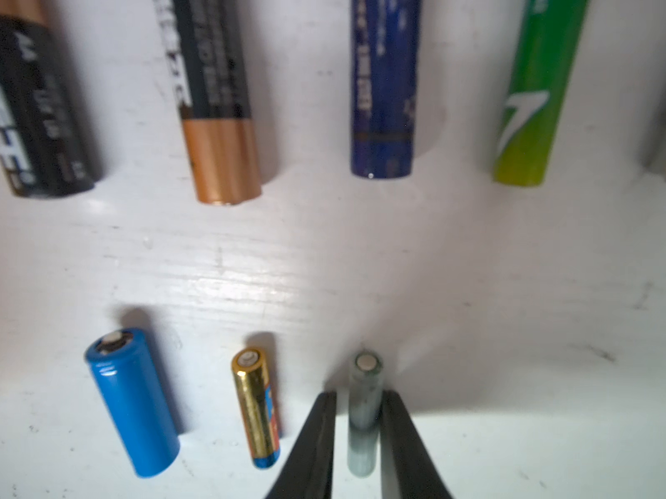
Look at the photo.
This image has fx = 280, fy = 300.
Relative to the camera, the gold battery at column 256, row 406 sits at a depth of 88 mm.
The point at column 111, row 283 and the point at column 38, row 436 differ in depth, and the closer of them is the point at column 111, row 283.
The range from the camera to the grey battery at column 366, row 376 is 80 mm.
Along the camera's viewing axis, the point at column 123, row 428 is 92 mm out.
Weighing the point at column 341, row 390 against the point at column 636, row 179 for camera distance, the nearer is the point at column 636, row 179.
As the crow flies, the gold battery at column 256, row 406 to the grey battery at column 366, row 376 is 35 mm.
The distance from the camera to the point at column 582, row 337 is 75 mm.
